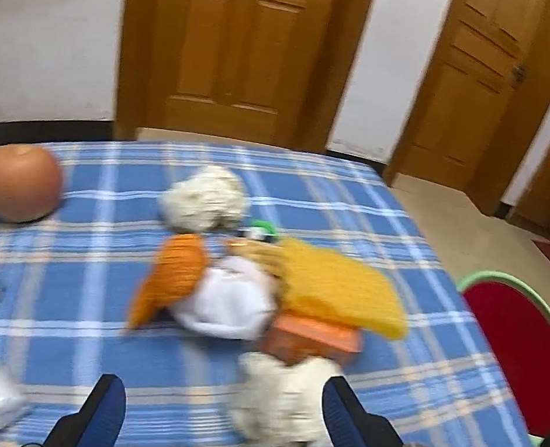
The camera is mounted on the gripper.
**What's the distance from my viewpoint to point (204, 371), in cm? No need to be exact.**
20

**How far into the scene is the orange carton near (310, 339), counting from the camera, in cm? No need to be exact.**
18

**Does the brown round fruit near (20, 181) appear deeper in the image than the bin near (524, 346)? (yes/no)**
No

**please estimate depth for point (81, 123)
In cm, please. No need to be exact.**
141

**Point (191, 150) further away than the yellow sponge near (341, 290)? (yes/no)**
Yes

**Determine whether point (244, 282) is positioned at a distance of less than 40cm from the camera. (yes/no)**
Yes

